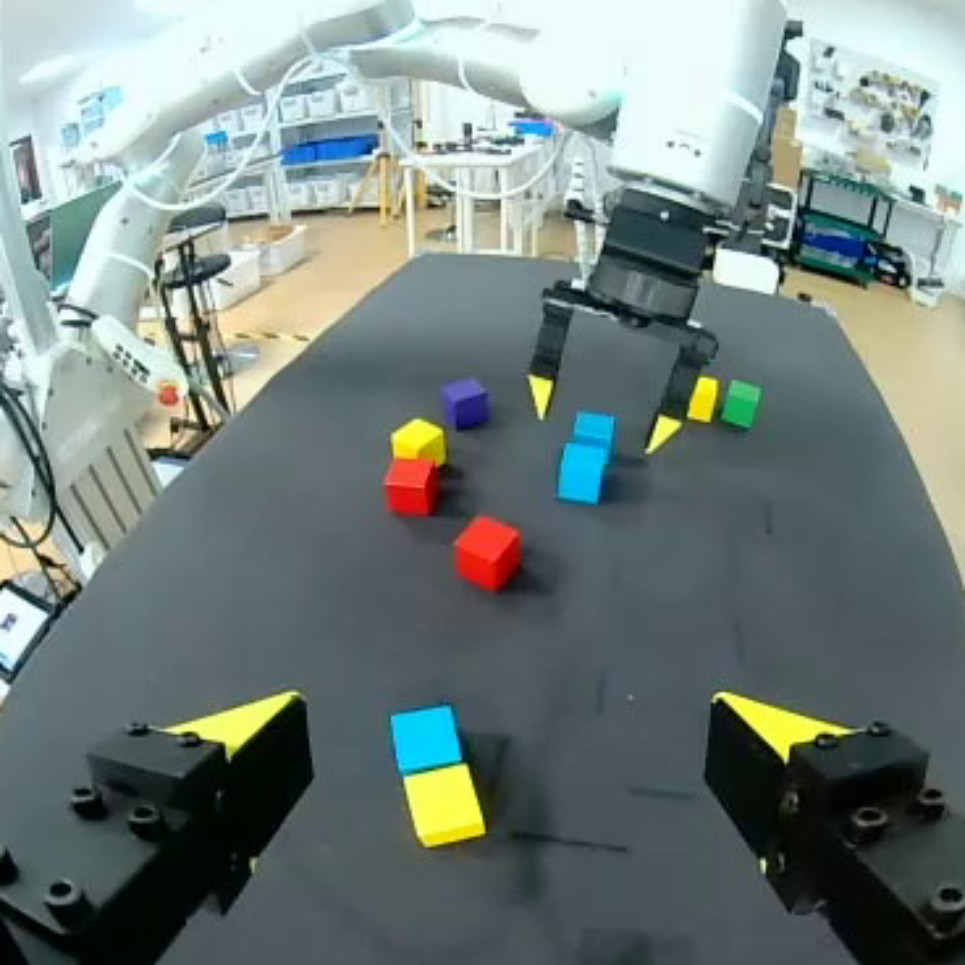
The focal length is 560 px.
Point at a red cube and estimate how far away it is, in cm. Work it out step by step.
Pixel: (491, 546)
Opposite edges: (472, 581), (502, 523)
Size in the image = √((502 - 472)² + (581 - 523)²) = 65 px
Real size ≈ 4.1 cm
Distance = focal length · real size / size in the image = 560 · 4.1 / 65 = 35.3 cm
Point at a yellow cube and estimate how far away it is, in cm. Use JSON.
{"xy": [444, 803], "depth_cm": 22.0}
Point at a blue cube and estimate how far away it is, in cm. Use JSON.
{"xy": [426, 735], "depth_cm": 24.4}
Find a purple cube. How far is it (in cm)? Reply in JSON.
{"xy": [462, 397], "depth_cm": 46.0}
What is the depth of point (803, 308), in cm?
74.8
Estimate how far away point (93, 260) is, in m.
0.53
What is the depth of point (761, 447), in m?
0.47
